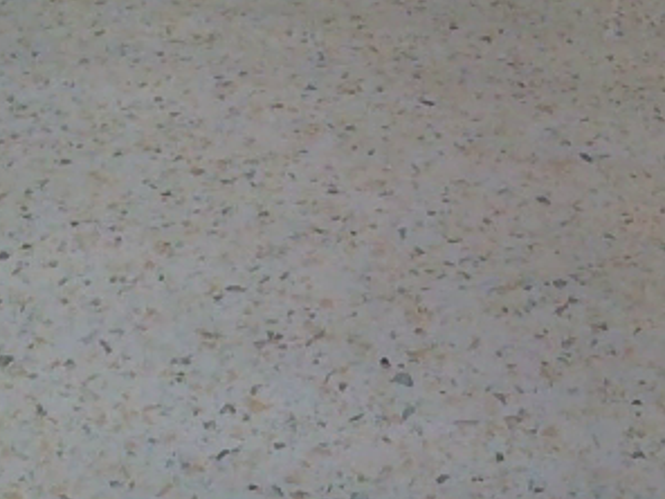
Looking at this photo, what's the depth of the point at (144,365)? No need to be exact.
~0.23 m
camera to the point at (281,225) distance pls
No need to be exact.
~0.26 m
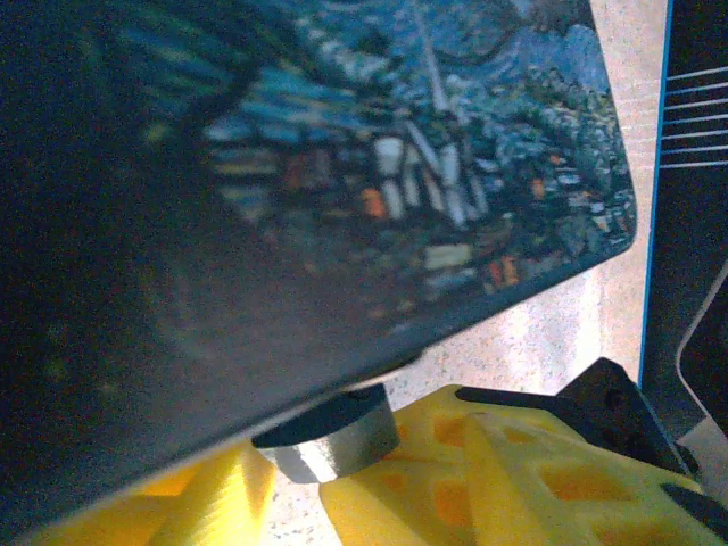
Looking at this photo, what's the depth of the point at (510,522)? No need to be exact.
~0.07 m
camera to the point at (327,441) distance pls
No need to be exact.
~0.08 m
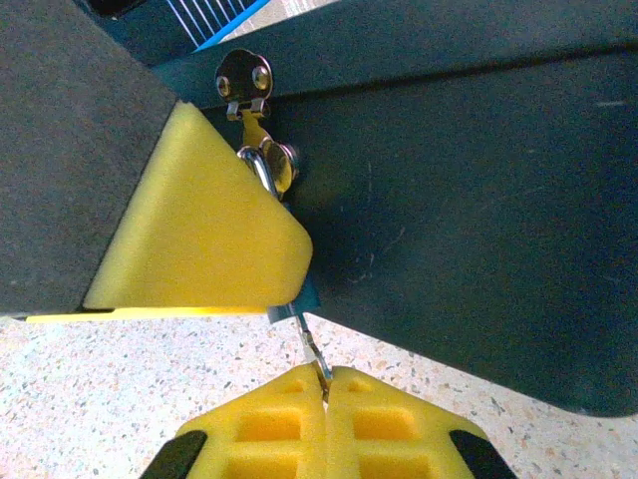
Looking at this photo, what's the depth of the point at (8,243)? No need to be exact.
~0.05 m
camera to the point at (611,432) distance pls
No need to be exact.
~0.13 m
